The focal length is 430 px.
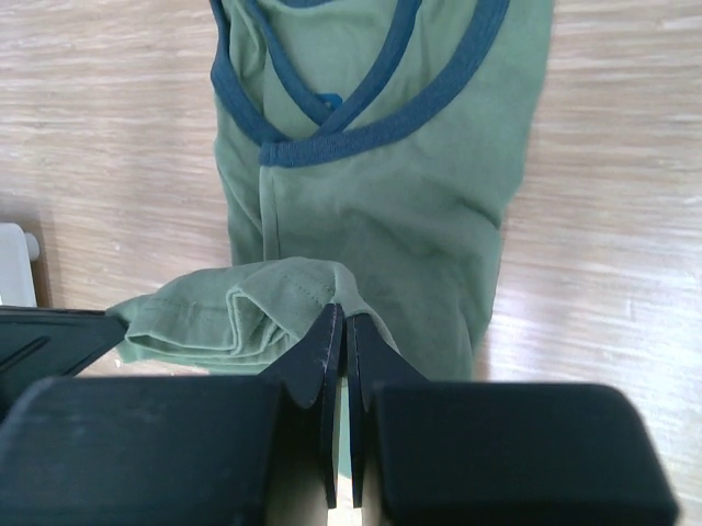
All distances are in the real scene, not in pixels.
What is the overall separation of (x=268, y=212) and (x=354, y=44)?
122mm

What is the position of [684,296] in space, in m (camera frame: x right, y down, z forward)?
(0.175, 0.018, 0.224)

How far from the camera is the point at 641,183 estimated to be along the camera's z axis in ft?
0.734

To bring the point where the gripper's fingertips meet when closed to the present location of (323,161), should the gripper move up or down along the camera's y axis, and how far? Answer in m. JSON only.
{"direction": "up", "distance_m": 0.081}

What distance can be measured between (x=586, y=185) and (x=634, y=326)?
8.2cm

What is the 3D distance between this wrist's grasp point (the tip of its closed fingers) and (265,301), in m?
0.036

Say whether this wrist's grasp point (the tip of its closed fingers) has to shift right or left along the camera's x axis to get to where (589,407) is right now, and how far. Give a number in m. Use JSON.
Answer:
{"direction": "right", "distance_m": 0.022}

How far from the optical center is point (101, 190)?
393 mm

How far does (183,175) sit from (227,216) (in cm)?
5.4

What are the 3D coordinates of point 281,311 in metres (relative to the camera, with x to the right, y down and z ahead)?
(-0.027, 0.019, 0.163)

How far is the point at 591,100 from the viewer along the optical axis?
22.7 centimetres

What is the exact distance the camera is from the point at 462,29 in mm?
246

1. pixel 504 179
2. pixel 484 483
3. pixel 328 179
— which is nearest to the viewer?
pixel 484 483

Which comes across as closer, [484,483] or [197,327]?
[484,483]

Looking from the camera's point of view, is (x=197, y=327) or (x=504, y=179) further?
(x=504, y=179)

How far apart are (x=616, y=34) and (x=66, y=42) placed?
43.1cm

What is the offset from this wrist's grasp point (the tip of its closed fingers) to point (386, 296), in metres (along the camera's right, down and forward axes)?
(0.024, 0.003, 0.120)

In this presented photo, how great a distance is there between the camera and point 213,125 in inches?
12.99

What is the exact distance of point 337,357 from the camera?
9.8 centimetres

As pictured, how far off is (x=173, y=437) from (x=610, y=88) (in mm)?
263

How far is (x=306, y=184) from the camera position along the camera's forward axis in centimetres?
27.4

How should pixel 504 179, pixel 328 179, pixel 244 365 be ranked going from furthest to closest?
pixel 328 179 → pixel 504 179 → pixel 244 365

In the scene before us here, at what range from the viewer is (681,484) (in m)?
0.239

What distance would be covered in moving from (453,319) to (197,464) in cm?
24.3

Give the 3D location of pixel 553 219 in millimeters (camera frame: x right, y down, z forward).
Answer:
(114, -24, 244)

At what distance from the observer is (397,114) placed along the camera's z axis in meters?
0.252

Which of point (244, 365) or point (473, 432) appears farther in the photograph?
point (244, 365)
